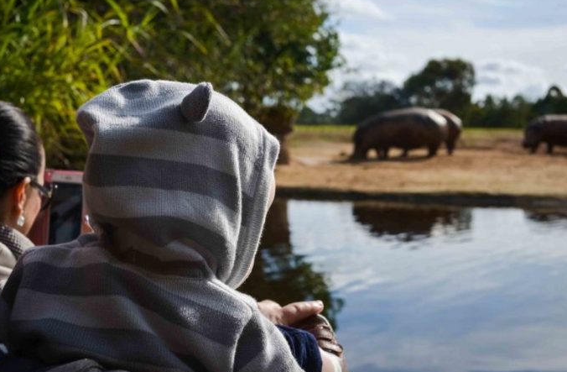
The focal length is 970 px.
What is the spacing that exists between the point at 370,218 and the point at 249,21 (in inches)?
87.5

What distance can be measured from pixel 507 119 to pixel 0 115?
3508 centimetres

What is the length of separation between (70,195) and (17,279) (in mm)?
1427

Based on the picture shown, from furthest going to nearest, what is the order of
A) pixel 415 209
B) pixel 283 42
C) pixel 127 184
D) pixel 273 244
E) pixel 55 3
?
pixel 283 42 → pixel 415 209 → pixel 273 244 → pixel 55 3 → pixel 127 184

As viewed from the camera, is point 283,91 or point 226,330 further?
point 283,91

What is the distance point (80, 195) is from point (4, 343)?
57.1 inches

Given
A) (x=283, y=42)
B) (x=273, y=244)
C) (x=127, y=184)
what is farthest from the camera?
(x=283, y=42)

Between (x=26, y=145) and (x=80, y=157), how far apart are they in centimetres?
271

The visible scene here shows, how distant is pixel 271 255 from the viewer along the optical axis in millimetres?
5894

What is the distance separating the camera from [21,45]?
12.6ft

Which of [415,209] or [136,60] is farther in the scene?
[415,209]

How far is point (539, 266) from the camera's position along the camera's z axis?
223 inches

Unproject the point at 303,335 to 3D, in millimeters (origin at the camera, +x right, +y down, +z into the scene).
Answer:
(28, 209, 1354)

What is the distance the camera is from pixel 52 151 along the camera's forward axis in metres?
4.08

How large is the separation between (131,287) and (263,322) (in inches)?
6.6

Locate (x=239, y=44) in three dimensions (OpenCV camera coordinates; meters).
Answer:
(-0.33, -1.06, 7.22)

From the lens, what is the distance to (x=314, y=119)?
1353 inches

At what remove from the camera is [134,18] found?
6.58 metres

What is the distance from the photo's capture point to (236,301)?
116 centimetres

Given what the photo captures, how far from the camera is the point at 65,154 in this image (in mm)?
4643

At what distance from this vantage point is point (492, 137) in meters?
23.5

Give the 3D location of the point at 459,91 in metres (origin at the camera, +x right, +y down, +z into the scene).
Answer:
(7.90, -4.22, 43.41)

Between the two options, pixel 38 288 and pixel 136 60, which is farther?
pixel 136 60
